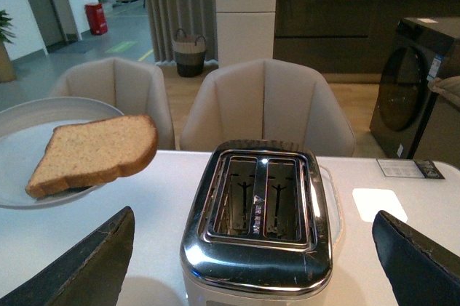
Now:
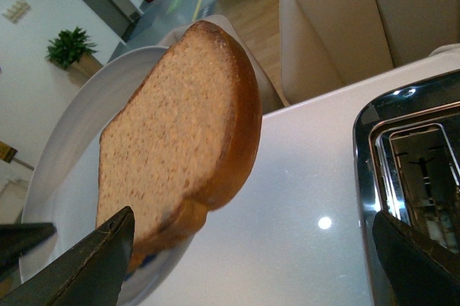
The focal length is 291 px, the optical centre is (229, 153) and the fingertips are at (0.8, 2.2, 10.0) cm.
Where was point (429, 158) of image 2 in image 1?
[248, 183]
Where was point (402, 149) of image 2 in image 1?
[235, 170]
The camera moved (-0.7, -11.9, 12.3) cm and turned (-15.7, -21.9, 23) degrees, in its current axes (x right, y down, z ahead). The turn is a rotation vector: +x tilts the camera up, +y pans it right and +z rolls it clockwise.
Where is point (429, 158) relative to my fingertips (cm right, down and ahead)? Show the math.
Match in image 1: (248, 183)
Lens distortion: small
Without the rotation = (248, 183) rotated by (15.7, 21.9, -23) degrees = (362, 67)
Shift in y = 67 − 158 = -91 px
Pixels from centre = 67 − 153 = -86 px
Depth = (focal length × move down − pixels from centre × move ahead) / shift = (291 × (-11.9) − (-86) × 12.3) / (-91) = (-3462.9 − (-1057.8)) / (-91) = -2405.1 / (-91) = 26.4 cm
Right of the camera ≈ 18.4 cm
Down from the camera ≈ 0.4 cm
Offset = (right, down, depth) − fingertips = (18.4, 0.4, 26.4) − (0.8, 2.2, 10.0) = (17.6, -1.8, 16.4) cm
Between the fingers? no
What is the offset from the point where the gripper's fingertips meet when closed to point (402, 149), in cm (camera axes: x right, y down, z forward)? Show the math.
Match in image 1: (235, 170)
Lens distortion: small
Without the rotation = (235, 170) rotated by (15.7, 21.9, -23) degrees = (342, 60)
Shift in y = 60 − 149 = -89 px
Pixels from centre = 60 − 153 = -93 px
Depth = (focal length × move down − pixels from centre × move ahead) / shift = (291 × (-11.9) − (-93) × 12.3) / (-89) = (-3462.9 − (-1143.9)) / (-89) = -2319 / (-89) = 26.1 cm
Right of the camera ≈ 15.7 cm
Down from the camera ≈ -0.4 cm
Offset = (right, down, depth) − fingertips = (15.7, -0.4, 26.1) − (0.8, 2.2, 10.0) = (14.9, -2.6, 16.1) cm
Between the fingers? no
